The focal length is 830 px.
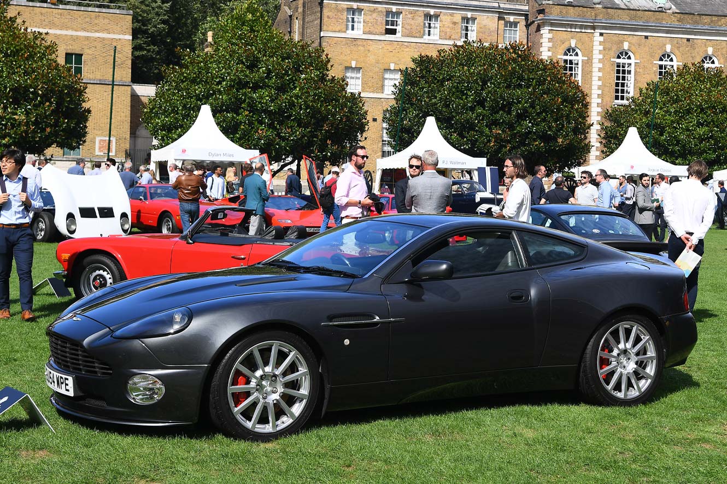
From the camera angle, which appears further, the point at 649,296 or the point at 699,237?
the point at 699,237

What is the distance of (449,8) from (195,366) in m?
53.3

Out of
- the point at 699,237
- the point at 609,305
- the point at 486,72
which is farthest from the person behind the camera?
the point at 486,72

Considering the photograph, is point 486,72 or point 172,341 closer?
point 172,341

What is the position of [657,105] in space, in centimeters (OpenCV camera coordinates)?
(1724, -802, 4884)

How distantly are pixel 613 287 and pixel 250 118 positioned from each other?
3559 centimetres

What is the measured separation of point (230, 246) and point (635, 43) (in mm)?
52643

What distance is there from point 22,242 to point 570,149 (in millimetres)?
42004

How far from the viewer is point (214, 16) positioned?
74.0 m

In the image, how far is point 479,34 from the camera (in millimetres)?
56562

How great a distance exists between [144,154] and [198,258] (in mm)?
50949

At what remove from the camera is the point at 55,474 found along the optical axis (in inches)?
178

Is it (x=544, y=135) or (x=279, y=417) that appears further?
(x=544, y=135)

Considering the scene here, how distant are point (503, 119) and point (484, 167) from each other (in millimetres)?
14247

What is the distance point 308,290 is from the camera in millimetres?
5438

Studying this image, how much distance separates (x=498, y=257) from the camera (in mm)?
6066

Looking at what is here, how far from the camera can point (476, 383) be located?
584cm

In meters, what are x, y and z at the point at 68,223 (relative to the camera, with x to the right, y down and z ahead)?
(-5.64, -0.35, 15.95)

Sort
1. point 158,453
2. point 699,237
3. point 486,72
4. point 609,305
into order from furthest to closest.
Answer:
point 486,72
point 699,237
point 609,305
point 158,453

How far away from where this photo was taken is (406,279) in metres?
5.63

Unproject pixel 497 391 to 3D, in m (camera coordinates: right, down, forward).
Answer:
(0.96, 1.08, 5.99)

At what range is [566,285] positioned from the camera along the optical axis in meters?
6.07

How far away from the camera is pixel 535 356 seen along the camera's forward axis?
5.98 m
